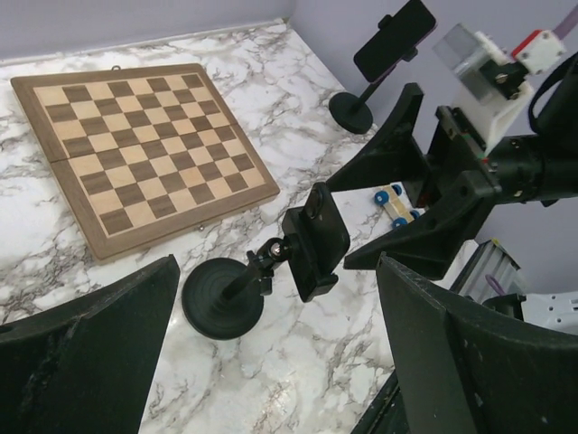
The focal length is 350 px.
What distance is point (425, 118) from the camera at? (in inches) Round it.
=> 31 in
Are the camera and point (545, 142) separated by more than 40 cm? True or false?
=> false
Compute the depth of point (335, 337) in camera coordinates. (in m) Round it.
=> 0.54 m
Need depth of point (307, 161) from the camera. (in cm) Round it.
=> 68 cm
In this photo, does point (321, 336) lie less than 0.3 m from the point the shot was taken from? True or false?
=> false
